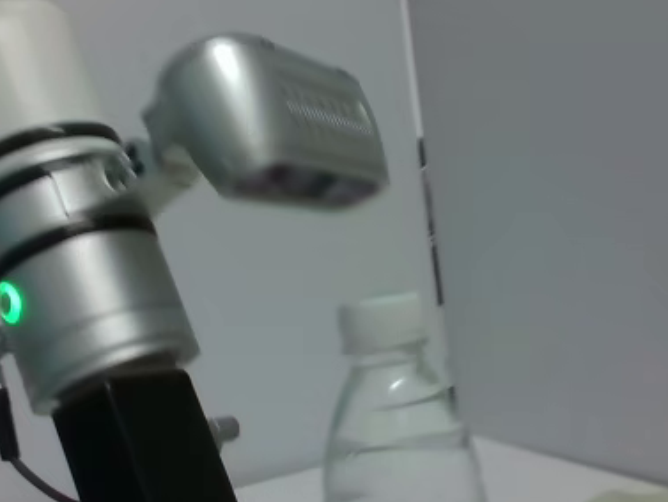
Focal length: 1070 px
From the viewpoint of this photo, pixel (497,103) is 825 mm away.
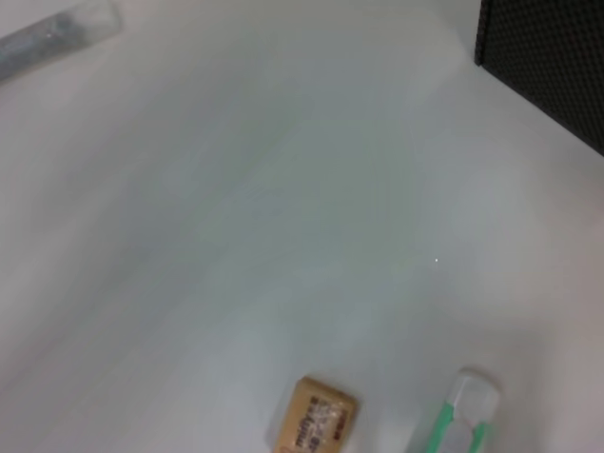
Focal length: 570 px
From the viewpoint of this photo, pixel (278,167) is 227 mm away.
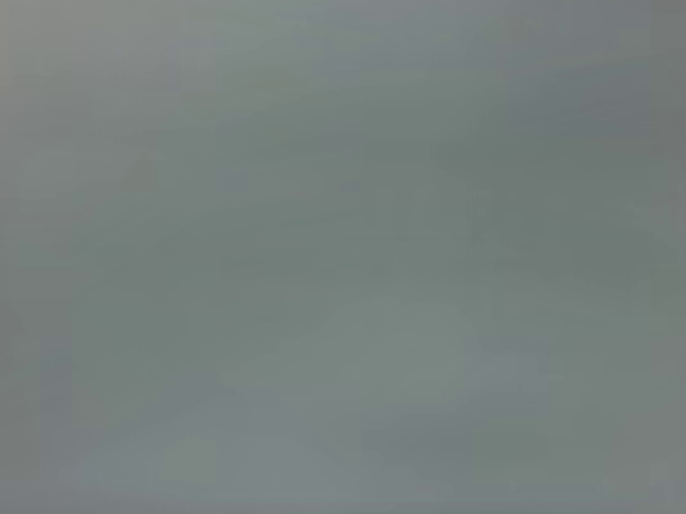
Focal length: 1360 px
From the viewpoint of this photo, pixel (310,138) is 224 mm away.
